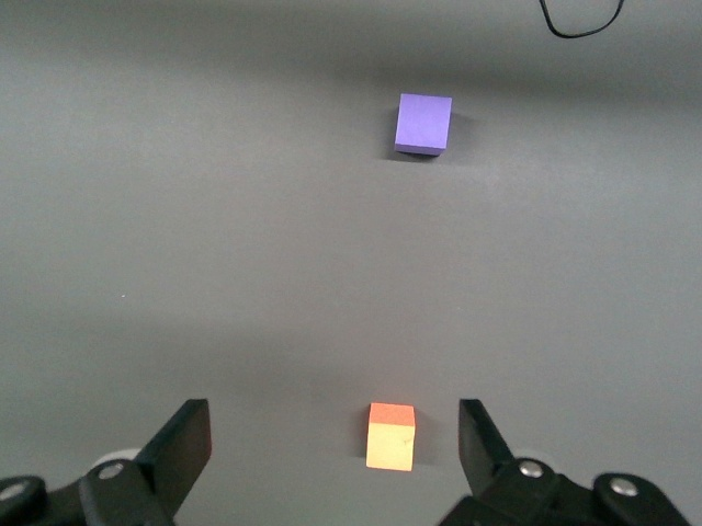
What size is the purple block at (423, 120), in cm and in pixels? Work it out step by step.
True size: about 6.7 cm
Edges: (420, 153), (426, 96)
Apparent size = sqrt((426 - 420)^2 + (153 - 96)^2) = 57 px
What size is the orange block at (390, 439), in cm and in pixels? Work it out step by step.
True size: about 8.3 cm
Edges: (388, 469), (393, 405)
Apparent size = sqrt((393 - 388)^2 + (469 - 405)^2) = 64 px
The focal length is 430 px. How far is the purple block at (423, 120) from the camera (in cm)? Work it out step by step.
Depth = focal length * true size / apparent size = 430 * 6.7 / 57 = 50.5 cm
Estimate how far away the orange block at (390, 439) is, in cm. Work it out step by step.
Depth = focal length * true size / apparent size = 430 * 8.3 / 64 = 55.8 cm
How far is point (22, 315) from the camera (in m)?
0.65
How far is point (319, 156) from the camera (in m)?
0.58
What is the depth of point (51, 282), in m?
0.64
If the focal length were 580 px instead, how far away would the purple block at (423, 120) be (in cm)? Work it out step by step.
Depth = focal length * true size / apparent size = 580 * 6.7 / 57 = 68.2 cm
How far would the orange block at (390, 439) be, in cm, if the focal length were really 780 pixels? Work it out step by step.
Depth = focal length * true size / apparent size = 780 * 8.3 / 64 = 101.2 cm
